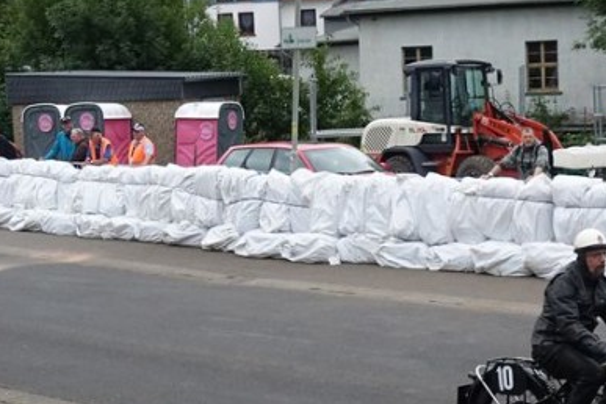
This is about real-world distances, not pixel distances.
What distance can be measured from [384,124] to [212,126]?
3.53 metres

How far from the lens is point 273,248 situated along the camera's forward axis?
17923mm

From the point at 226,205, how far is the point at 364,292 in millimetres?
4074

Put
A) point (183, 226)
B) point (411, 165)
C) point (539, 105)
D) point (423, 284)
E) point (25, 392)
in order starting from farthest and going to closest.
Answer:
1. point (539, 105)
2. point (411, 165)
3. point (183, 226)
4. point (423, 284)
5. point (25, 392)

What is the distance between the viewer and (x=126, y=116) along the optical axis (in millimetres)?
28943

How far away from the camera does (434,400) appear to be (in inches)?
398

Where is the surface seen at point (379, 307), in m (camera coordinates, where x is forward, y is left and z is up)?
(14.18, -0.76, -1.04)

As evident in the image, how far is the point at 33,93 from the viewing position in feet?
101

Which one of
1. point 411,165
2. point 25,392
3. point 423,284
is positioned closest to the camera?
point 25,392

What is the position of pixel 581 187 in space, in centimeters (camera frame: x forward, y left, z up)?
(1549, -301, 17)

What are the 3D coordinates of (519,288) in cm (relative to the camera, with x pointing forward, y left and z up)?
(1500, -225, -90)

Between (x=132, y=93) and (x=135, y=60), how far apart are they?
714 cm

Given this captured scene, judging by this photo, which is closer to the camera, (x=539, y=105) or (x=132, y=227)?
(x=132, y=227)

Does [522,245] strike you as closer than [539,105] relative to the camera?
Yes

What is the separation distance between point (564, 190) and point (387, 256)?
2.39 metres

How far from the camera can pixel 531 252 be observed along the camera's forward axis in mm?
15661

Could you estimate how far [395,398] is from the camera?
10.2 metres

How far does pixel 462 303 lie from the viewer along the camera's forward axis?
14.3 metres

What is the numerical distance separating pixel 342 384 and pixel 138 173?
9851mm

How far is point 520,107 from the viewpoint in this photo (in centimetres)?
3925

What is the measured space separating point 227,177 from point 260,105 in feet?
53.0

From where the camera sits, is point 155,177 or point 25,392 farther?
point 155,177

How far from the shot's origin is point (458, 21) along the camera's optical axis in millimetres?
41946
